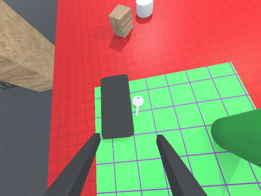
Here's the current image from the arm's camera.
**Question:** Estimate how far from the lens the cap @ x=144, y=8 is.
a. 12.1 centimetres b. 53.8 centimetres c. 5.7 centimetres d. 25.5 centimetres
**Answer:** d

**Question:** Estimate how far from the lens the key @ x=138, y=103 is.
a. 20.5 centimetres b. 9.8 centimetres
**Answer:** a

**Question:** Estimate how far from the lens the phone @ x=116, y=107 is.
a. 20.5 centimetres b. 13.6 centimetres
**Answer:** a

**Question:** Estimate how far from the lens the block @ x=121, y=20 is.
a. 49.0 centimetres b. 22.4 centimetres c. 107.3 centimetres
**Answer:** b

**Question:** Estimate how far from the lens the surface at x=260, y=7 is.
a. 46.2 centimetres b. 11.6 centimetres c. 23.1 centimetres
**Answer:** c

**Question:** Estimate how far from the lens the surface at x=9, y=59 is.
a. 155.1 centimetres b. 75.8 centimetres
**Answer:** b

